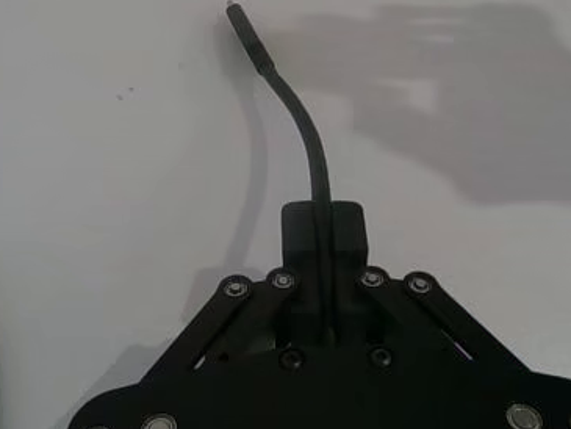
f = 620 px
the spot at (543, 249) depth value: 22 centimetres
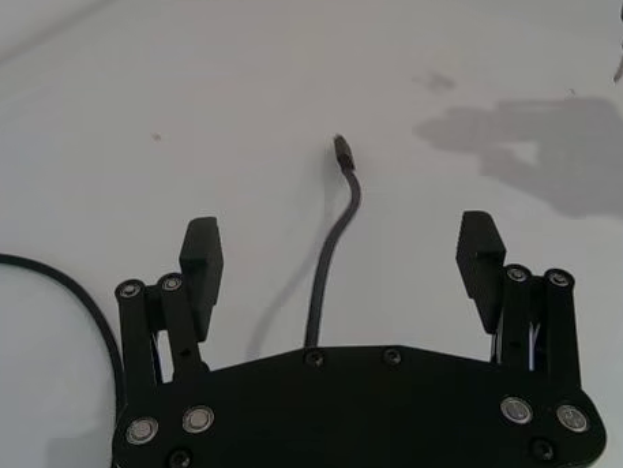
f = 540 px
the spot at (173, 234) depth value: 32 centimetres
